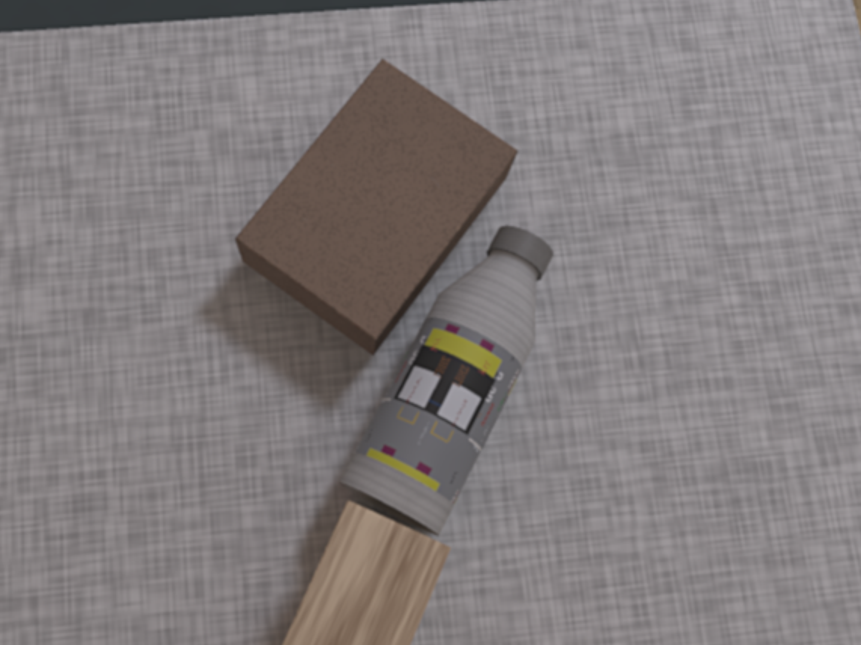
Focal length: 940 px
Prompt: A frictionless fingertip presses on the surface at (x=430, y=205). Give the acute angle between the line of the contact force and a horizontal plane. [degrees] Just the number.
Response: 90

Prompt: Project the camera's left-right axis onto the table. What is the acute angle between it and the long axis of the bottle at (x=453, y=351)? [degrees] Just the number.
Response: 63

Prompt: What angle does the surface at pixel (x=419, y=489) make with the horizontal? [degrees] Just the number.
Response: 18

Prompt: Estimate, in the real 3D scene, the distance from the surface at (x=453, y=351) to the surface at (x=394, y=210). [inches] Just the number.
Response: 3.1

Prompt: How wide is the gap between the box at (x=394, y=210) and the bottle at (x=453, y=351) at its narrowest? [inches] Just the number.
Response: 0.4

